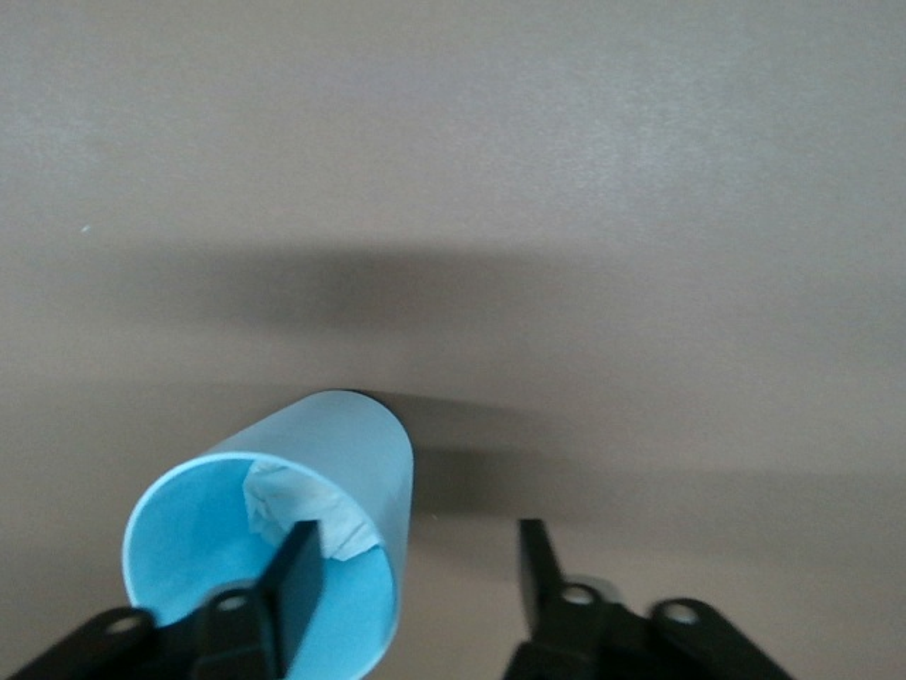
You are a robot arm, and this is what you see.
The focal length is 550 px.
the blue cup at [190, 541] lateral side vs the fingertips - Left.
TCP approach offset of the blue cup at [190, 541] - 1.4 centimeters.
